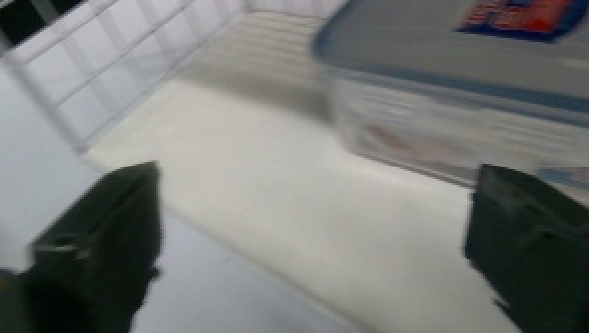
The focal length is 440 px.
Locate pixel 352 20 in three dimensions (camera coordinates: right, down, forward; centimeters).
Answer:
(2.2, -5.7, 17.1)

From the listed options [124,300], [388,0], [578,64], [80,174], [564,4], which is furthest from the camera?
[80,174]

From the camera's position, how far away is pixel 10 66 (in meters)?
0.195

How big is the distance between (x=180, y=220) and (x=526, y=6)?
162mm

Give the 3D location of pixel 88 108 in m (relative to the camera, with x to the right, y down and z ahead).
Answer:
(-0.142, -0.040, 0.293)

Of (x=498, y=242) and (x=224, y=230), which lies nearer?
(x=498, y=242)

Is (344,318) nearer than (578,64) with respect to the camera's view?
No

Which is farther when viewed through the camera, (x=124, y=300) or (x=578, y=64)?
(x=578, y=64)

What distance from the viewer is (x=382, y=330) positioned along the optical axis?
13.8cm

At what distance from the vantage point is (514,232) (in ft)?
0.268

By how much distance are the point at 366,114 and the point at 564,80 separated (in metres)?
0.063

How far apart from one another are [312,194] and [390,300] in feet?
0.180

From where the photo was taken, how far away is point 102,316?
6.6 cm

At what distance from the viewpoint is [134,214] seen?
77mm

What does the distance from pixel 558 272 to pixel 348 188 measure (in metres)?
0.110

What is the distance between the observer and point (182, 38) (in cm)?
33.3

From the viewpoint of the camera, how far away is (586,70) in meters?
0.123

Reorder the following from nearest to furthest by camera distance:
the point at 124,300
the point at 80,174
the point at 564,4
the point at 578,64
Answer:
the point at 124,300, the point at 578,64, the point at 564,4, the point at 80,174

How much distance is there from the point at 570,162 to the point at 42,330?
0.456 ft

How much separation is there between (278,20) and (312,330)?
20.4 cm

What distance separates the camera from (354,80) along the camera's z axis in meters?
0.154

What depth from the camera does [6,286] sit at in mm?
60

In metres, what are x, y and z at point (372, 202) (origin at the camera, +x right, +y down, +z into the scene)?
(0.030, 0.014, 0.173)
